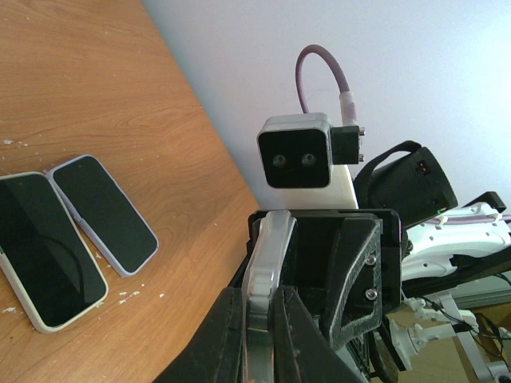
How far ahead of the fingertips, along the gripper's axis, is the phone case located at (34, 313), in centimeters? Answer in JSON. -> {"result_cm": 12.5}
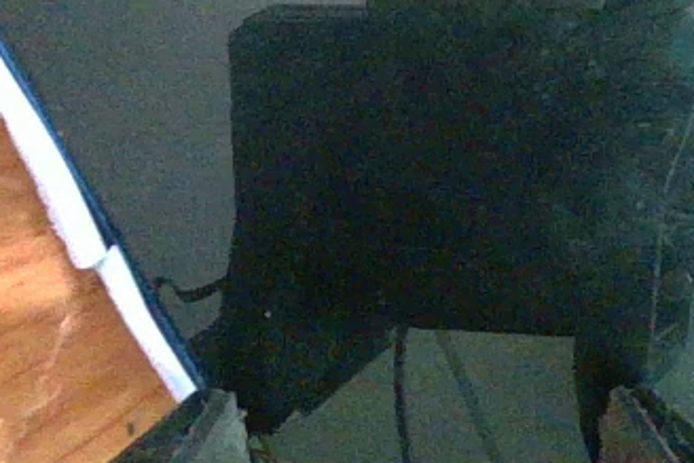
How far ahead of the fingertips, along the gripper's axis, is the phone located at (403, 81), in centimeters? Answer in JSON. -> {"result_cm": 0.9}
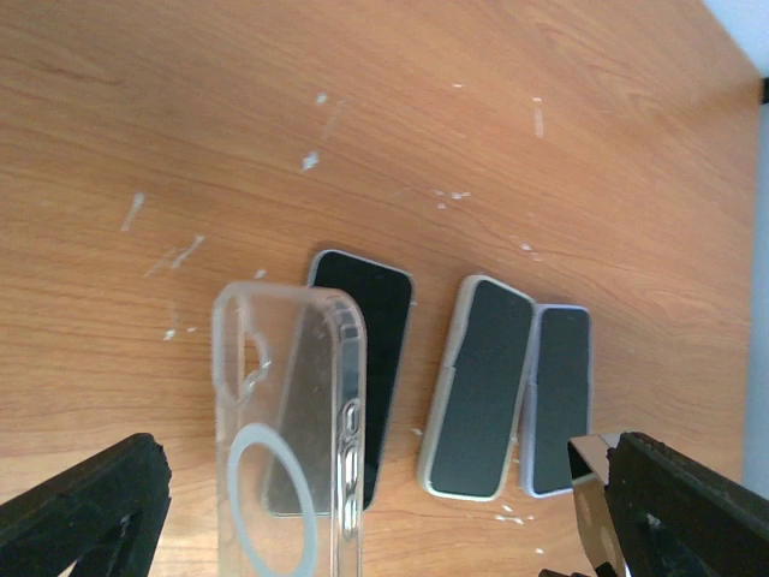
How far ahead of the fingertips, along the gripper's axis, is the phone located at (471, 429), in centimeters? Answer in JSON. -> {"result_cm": 18.1}
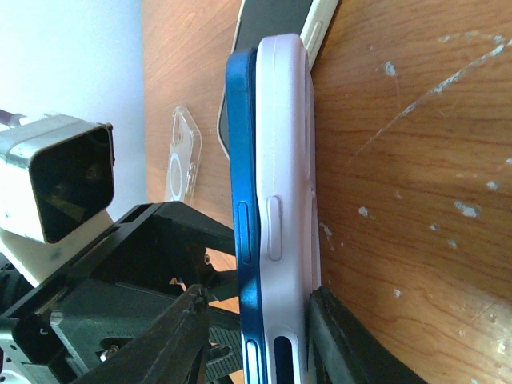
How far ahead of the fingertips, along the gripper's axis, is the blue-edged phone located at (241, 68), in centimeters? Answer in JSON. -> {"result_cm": 2.1}
